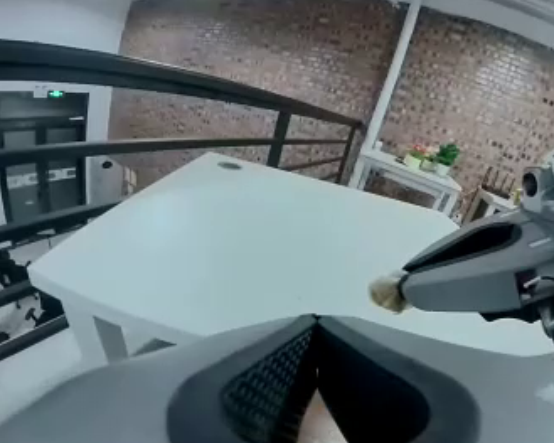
depth at the table at column 234, row 240:
0.38 m
depth at the spot at pixel column 213, row 61:
3.36 m
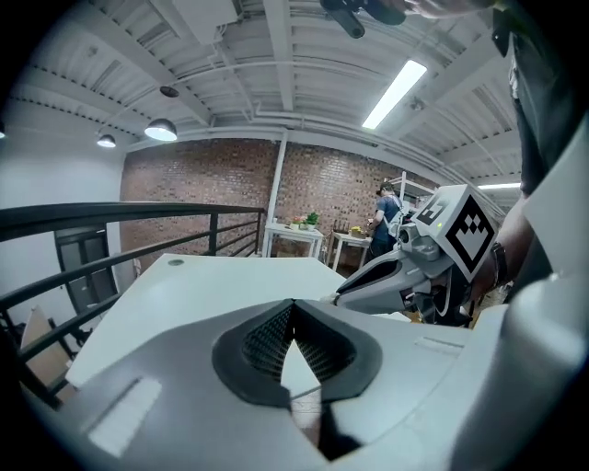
depth at the spot at pixel column 392, row 144:
2.10 m
depth at the spot at pixel column 329, row 143:
2.48 m
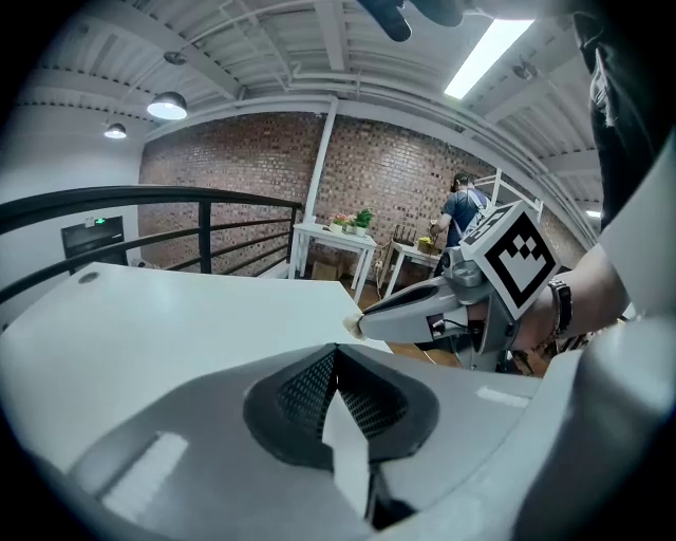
depth at the spot at pixel column 284, row 228:
2.40 m
depth at the spot at pixel column 329, row 290:
0.43 m
